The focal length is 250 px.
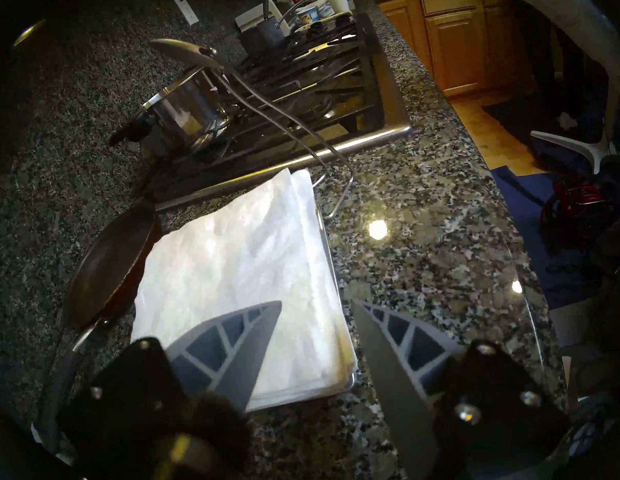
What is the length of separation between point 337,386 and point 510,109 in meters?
2.046

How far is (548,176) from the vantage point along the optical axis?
3.257 ft

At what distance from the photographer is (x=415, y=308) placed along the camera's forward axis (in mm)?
159

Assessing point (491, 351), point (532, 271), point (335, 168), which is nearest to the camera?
point (491, 351)

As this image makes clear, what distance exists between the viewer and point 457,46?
1.327 metres

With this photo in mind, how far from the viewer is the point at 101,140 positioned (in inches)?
17.87

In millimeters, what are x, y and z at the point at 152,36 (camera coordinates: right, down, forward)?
(-454, -581, 574)

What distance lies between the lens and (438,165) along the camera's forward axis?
222 millimetres

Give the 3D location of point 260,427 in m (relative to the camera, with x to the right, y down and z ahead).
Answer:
(-0.033, 0.125, 0.153)

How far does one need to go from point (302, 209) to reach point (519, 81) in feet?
7.351

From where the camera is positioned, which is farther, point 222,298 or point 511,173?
point 511,173

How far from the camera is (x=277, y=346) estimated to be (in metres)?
0.132

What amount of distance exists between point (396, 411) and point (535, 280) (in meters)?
0.131

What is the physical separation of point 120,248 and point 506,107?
2.119 m

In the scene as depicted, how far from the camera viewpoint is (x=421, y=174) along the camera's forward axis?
0.225 meters

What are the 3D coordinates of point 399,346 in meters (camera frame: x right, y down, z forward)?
(0.033, 0.039, 0.088)

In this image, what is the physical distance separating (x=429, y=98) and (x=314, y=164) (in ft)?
0.562

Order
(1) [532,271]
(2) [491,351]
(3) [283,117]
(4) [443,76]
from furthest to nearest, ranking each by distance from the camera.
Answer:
(4) [443,76] > (3) [283,117] > (1) [532,271] > (2) [491,351]

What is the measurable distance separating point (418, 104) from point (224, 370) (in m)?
0.348

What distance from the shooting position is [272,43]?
30.26 inches

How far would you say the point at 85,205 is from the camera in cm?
41.6

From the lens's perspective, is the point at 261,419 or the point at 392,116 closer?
the point at 261,419

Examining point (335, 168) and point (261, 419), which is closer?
point (261, 419)
